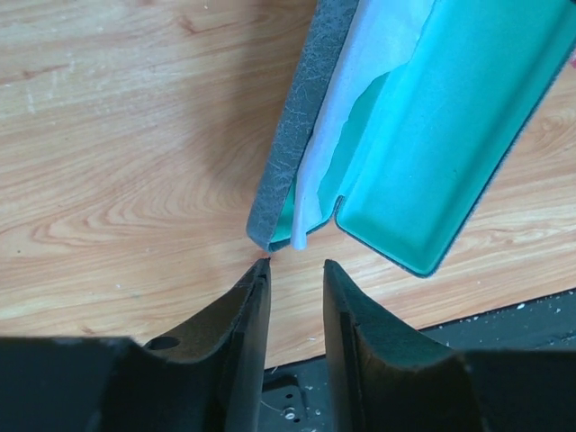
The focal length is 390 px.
In terms of distance to the camera, which is greater: the spot at pixel <192, 234> or the spot at pixel <270, 115>? Reply in plain English. Between the spot at pixel <192, 234> and the spot at pixel <270, 115>, the one lying at greater depth is the spot at pixel <192, 234>.
I want to know how far the spot at pixel <180, 354> is from the camera. Reply in plain English. Looking through the camera, the spot at pixel <180, 354> is about 2.5 inches away.
The spot at pixel <359, 109> or the spot at pixel <482, 202>, which one's closer? Reply in plain English. Depth-wise, of the spot at pixel <482, 202> and the spot at pixel <359, 109>, the nearer is the spot at pixel <359, 109>.
How far away from the viewer does the spot at pixel <384, 326> sit? Reply in plain English. Relative to the camera, the spot at pixel <384, 326> sits at a depth of 3.3 inches.
Taking 5 inches as the threshold, is the spot at pixel <525, 230> beyond it from the camera? Answer yes or no. Yes
